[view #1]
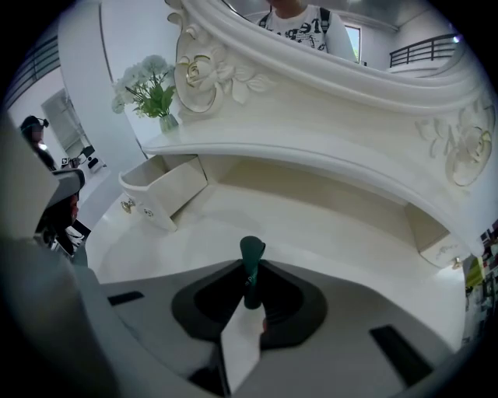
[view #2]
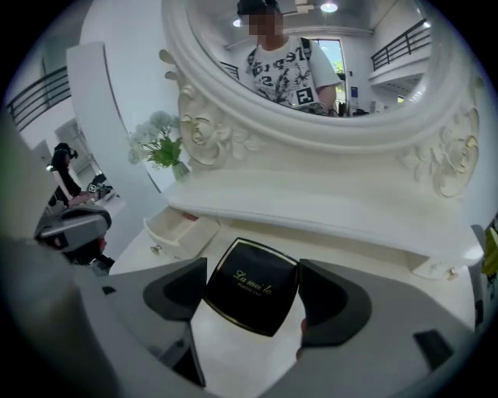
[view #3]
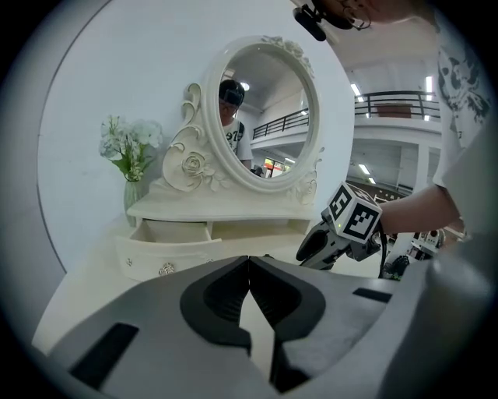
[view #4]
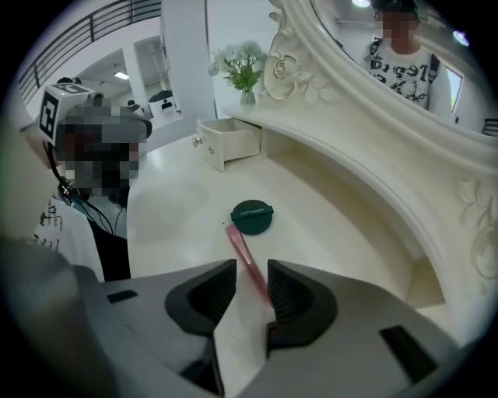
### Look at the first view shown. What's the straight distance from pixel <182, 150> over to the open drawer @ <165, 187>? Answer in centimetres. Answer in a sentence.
Pixel <182, 150> and the open drawer @ <165, 187> sit about 5.3 centimetres from each other.

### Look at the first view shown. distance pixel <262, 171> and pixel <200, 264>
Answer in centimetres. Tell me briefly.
The distance separating pixel <262, 171> and pixel <200, 264> is roughly 18.6 centimetres.

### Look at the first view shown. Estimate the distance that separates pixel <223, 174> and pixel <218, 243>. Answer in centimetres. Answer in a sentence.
Pixel <218, 243> lies at a distance from pixel <223, 174> of about 13.1 centimetres.

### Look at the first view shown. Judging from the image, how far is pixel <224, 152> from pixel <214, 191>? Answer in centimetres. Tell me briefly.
The estimated distance from pixel <214, 191> to pixel <224, 152> is 10.0 centimetres.

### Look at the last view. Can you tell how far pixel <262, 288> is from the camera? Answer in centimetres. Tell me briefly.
The picture puts pixel <262, 288> at a depth of 10.6 centimetres.

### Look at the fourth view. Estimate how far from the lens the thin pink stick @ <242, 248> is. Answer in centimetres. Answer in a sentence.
The z-distance from the camera to the thin pink stick @ <242, 248> is 13.4 centimetres.

